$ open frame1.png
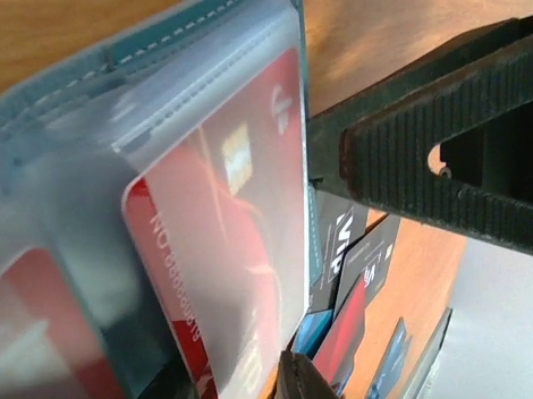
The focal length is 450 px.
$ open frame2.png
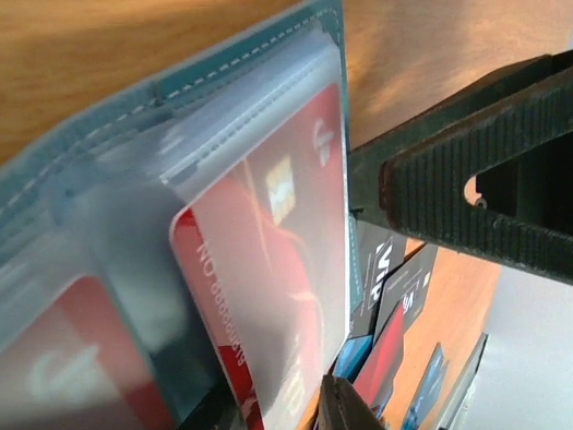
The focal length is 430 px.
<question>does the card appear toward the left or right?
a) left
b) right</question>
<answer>a</answer>
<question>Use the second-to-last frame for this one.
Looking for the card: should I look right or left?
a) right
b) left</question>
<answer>b</answer>
